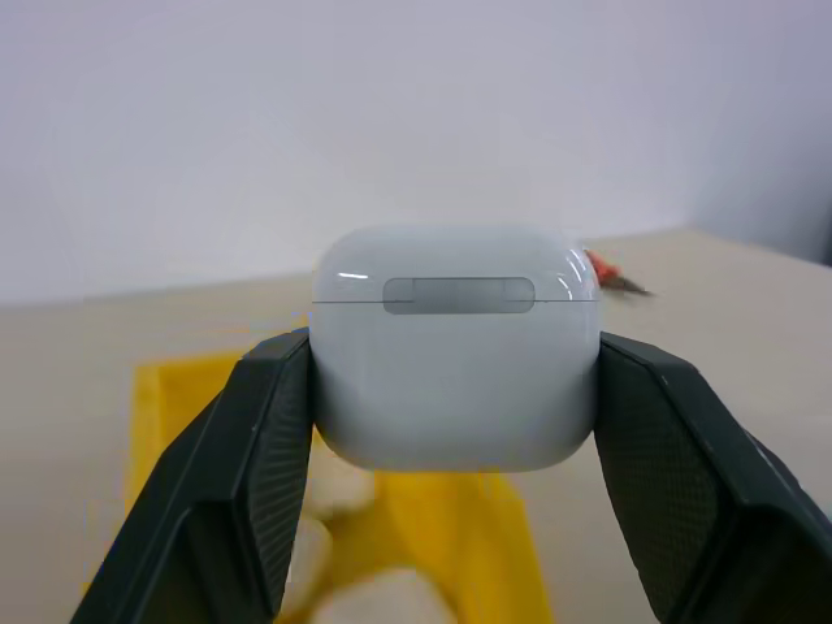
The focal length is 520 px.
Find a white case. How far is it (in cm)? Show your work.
Position in the image: (454, 345)
Endpoints: (312, 349), (598, 349)
Size in pixels = 598 - 312 = 286 px
True size ≈ 4.9 cm
Distance = focal length · true size / size in pixels = 520 · 4.9 / 286 = 8.9 cm
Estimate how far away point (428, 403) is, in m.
0.087
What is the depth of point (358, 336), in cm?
8.7
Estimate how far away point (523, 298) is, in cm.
8.7
